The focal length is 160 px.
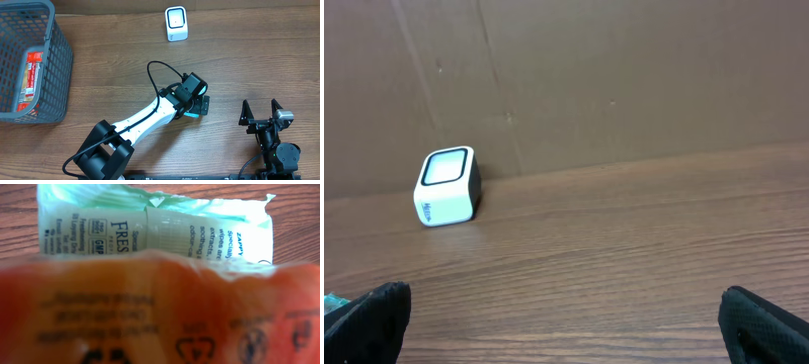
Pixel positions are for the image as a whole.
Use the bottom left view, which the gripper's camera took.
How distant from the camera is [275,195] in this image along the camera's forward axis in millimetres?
177

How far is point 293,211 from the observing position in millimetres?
185

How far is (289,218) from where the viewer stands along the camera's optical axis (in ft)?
0.605

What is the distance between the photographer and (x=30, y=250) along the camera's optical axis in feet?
0.419

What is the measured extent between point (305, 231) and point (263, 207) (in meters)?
0.066

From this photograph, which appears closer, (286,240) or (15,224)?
(15,224)

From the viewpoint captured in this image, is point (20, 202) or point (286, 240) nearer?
point (20, 202)

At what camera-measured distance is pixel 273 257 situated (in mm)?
183

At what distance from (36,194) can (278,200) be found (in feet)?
0.772

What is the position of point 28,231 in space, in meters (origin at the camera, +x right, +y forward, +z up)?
(-0.104, 0.126, 0.034)

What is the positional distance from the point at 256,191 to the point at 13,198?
0.222 metres

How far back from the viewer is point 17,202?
12.3 cm

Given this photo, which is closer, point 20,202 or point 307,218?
point 20,202

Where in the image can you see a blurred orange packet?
[160,319]

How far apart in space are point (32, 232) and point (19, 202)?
0.077 feet

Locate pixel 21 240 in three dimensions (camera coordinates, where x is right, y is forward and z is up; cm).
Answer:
(-10.9, 12.6, 2.7)

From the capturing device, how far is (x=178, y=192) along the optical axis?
15.1 centimetres

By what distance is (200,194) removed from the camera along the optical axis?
0.514 feet
